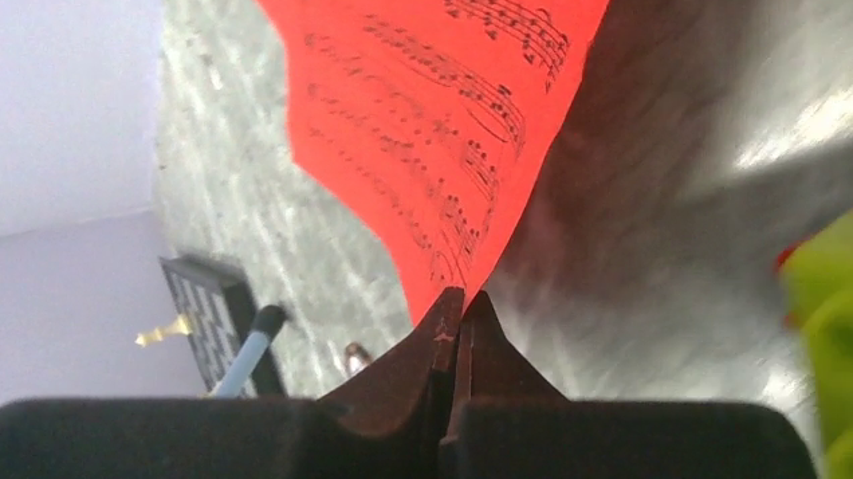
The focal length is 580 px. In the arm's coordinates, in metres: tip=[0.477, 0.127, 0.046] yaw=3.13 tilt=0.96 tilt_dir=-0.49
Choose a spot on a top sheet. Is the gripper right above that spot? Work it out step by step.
Top sheet: at (436, 4)
Spot straight below the gripper: (559, 258)
Offset right in the picture ≈ -0.052 m
Offset up in the picture ≈ 0.064 m
Picture right, in the arm's axes = (cos(yaw), sin(yaw)) = (cos(3.13), sin(3.13)) = (-1.000, 0.012)
Picture up, in the arm's axes = (-sin(yaw), cos(yaw)) = (-0.012, -1.000)
Move = offset right · picture right + offset up · picture up = -0.052 · (-1.000, 0.012) + 0.064 · (-0.012, -1.000) = (0.051, -0.065) m
New position = tip + move = (0.477, 0.127) + (0.051, -0.065) = (0.528, 0.062) m
Length of the move = √(0.051² + (-0.065)²) = 0.083 m
Lined up (within 0.02 m)? 0.083 ≥ 0.02, so no
